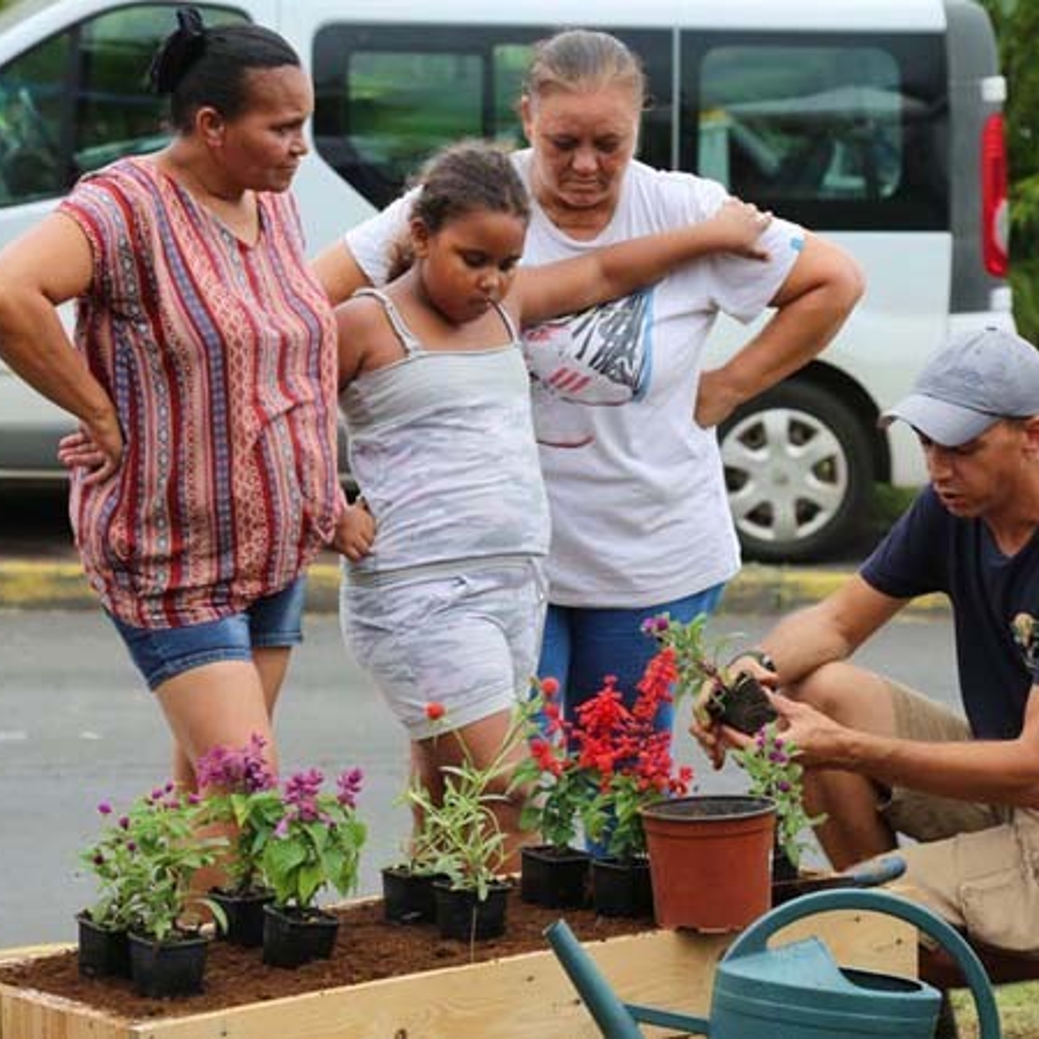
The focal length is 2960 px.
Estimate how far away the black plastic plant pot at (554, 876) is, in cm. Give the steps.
Edge pixels: (519, 876), (588, 876)
Physical size ≈ 11.4 cm
Size in pixels = 588 − 519 = 69 px
Distance = focal length × physical size / size in pixels = 2960 × 11.4 / 69 = 489.0 cm
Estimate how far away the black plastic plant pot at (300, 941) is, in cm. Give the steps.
Edge pixels: (263, 936), (337, 936)
Physical size ≈ 11.3 cm
Size in pixels = 337 − 263 = 74 px
Distance = focal length × physical size / size in pixels = 2960 × 11.3 / 74 = 452.0 cm
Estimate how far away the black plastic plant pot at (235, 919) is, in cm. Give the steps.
Edge pixels: (209, 898), (271, 898)
Physical size ≈ 9.7 cm
Size in pixels = 271 − 209 = 62 px
Distance = focal length × physical size / size in pixels = 2960 × 9.7 / 62 = 463.1 cm
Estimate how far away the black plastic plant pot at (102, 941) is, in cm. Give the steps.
Edge pixels: (87, 911), (87, 977)
Physical size ≈ 9.9 cm
Size in pixels = 977 − 911 = 66 px
Distance = focal length × physical size / size in pixels = 2960 × 9.9 / 66 = 444.0 cm
